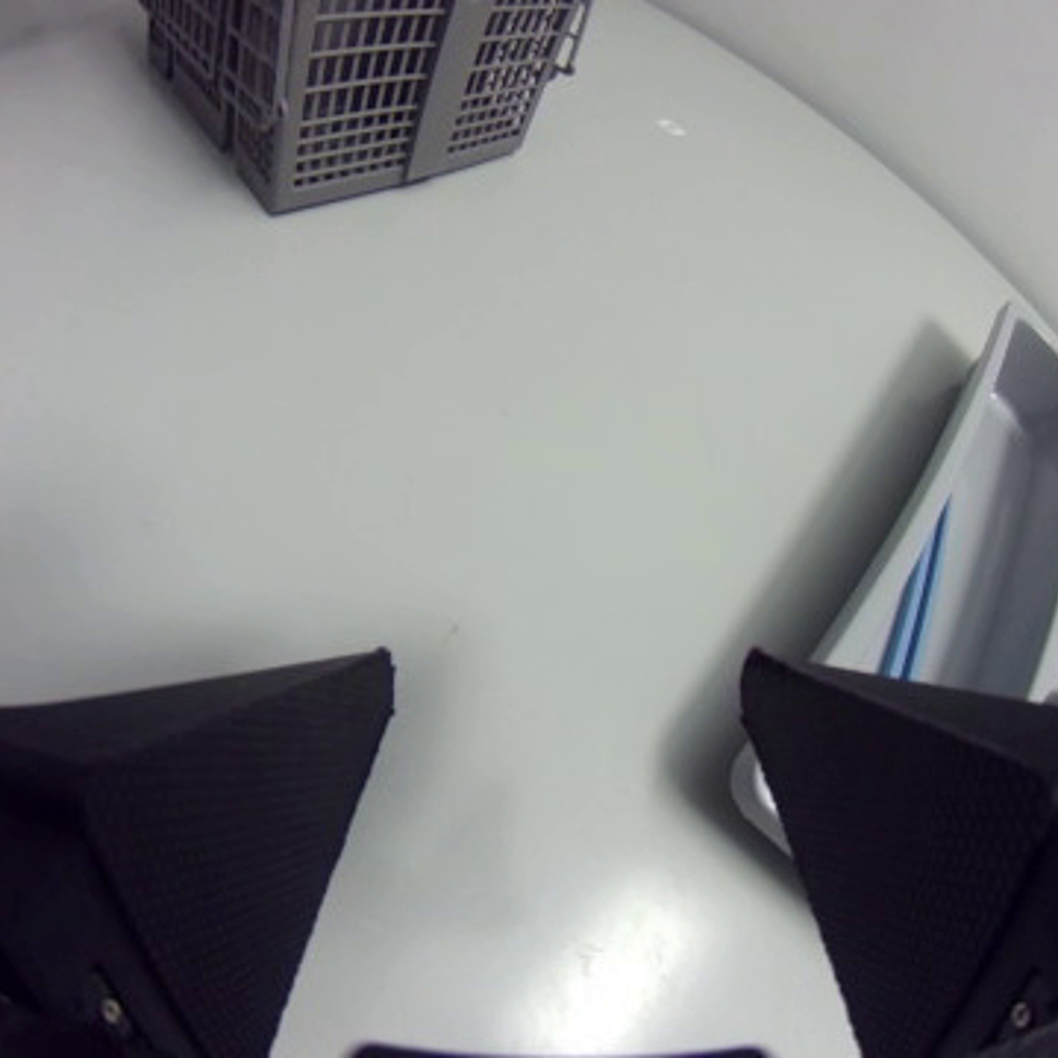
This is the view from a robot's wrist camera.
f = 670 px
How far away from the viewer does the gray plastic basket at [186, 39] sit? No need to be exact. Estimated at 0.22m.
